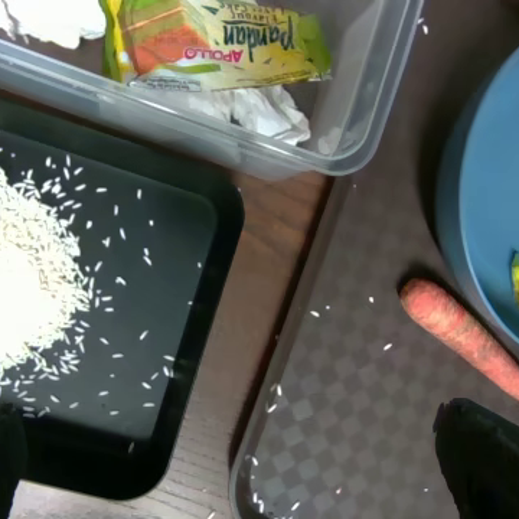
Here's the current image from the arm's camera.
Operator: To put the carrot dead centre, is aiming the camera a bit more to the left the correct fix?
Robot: No.
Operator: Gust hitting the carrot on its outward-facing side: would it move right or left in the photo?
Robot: Left.
